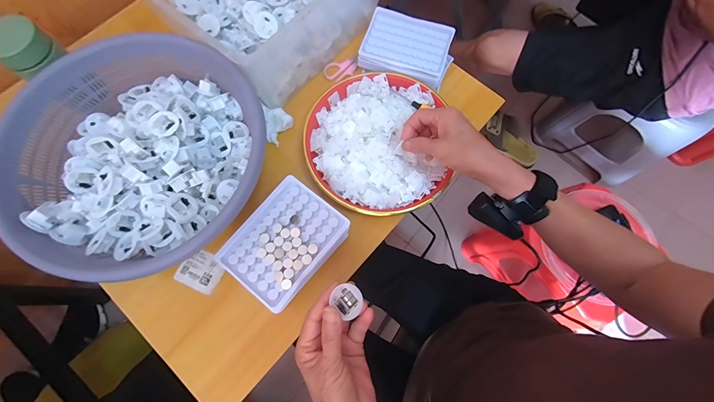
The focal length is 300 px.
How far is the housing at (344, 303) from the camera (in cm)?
29.5
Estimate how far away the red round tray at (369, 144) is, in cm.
43.0
